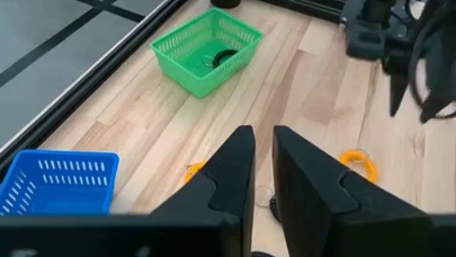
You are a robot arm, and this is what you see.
(1) Suppose the image is mirrored across its horizontal midline. Is the orange spring keychain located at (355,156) then left or right of centre?
Solution: right
(2) To get the orange spring keychain out of the picture by the longest sideways route, do I slide it right or left?
Solution: left
